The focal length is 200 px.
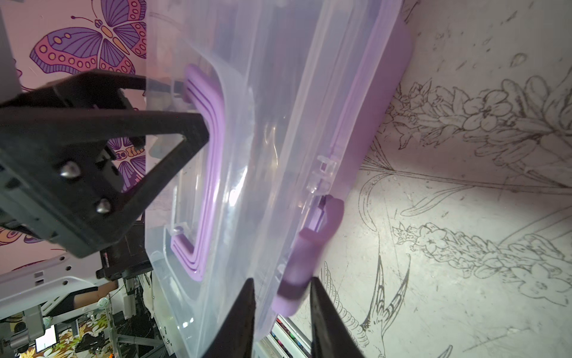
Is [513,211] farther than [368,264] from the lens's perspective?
No

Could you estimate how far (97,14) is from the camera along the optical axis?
1.529 ft

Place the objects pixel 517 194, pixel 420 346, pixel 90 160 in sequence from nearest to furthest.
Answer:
pixel 90 160, pixel 517 194, pixel 420 346

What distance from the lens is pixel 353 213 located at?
186mm

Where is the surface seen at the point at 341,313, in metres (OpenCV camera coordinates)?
(0.062, 0.132, 0.207)

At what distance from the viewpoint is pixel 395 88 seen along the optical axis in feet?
0.494

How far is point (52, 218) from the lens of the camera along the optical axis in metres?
0.090

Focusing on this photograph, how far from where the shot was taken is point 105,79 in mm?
159

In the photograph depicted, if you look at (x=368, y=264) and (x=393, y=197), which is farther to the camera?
(x=368, y=264)

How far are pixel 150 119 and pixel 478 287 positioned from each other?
0.220 metres

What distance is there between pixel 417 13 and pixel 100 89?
9.60 inches

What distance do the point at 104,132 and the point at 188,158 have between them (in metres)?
0.037

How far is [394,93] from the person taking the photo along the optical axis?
153 millimetres

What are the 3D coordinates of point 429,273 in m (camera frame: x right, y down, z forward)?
(0.111, 0.069, 0.150)

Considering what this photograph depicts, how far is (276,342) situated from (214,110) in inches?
12.41

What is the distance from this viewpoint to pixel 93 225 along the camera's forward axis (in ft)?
0.322

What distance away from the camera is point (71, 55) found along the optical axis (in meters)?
0.458
